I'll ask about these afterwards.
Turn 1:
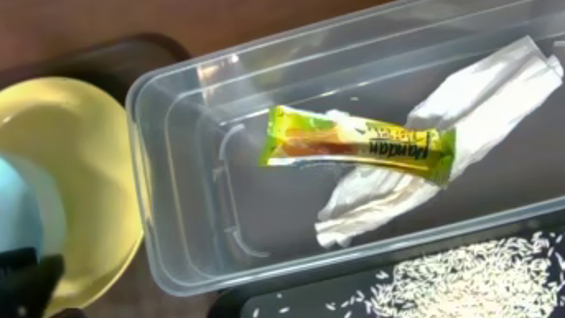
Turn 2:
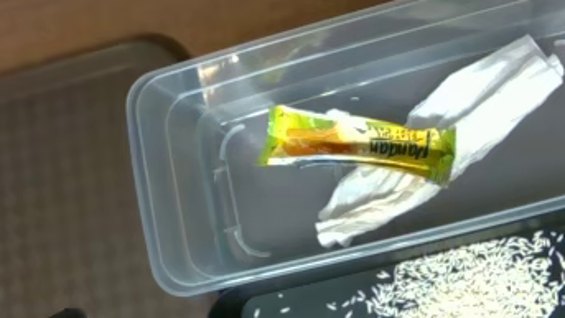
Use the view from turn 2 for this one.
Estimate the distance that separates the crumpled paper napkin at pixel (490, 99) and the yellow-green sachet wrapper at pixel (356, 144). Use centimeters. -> 9.4 cm
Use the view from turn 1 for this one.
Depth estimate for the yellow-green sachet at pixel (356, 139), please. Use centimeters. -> 36.2 cm
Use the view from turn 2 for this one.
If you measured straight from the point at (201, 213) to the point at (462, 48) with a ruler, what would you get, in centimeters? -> 21.3 cm
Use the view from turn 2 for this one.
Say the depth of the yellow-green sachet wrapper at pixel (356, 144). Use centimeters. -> 36.1 cm
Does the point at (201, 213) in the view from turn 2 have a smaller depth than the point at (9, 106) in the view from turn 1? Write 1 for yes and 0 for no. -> 1
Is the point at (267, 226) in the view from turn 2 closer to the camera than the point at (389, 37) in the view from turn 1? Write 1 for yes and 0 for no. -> 0
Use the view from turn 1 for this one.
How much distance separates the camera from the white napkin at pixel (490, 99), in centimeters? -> 34.4 cm
